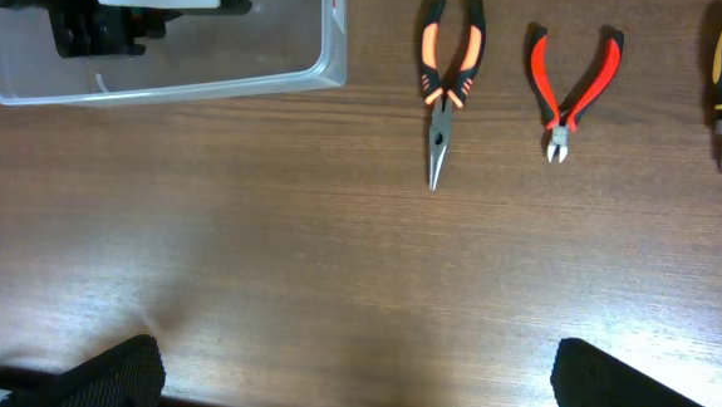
Prompt: i need the depth for the spot at pixel (122, 34)
I need it in cm.
Response: 23.7 cm

Prompt: From this vantage point, how far off is the spot at pixel (80, 287)? I need it in cm.
Response: 47.5 cm

Prompt: Let me know the depth of the spot at pixel (563, 130). I need it in cm.
Response: 34.2 cm

Prompt: Which of the spot at pixel (226, 114) and the spot at pixel (618, 374) is the camera farther from?
Response: the spot at pixel (226, 114)

Prompt: From the camera, how far is the spot at pixel (70, 121)? I need it in cm.
Response: 45.7 cm

Prompt: The spot at pixel (618, 374) is how far from the spot at pixel (80, 287)? I need it in cm.
Response: 55.7 cm

